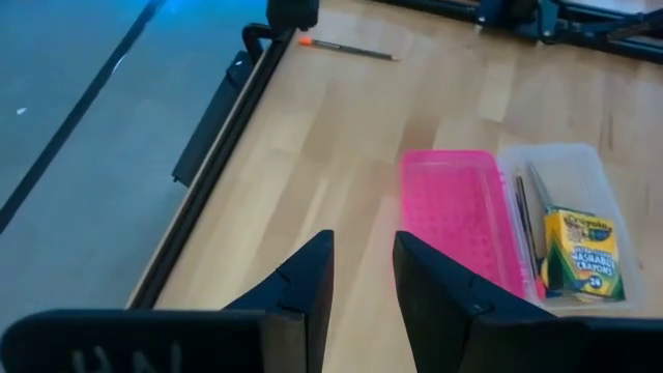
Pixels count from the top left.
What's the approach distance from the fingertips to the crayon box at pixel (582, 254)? 251 mm or so.
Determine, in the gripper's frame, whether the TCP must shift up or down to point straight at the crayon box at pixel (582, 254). It's down.
